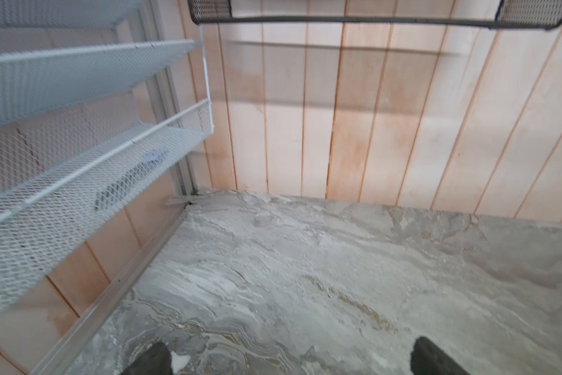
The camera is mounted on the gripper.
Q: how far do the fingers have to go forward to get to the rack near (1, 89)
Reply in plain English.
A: Still 10.1 cm.
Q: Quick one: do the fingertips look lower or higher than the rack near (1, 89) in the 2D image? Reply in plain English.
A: The fingertips are lower in the 2D image.
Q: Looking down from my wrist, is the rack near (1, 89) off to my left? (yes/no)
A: Yes
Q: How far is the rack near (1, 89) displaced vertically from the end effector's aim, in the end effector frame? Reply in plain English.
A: Estimate: 8.3 cm up.
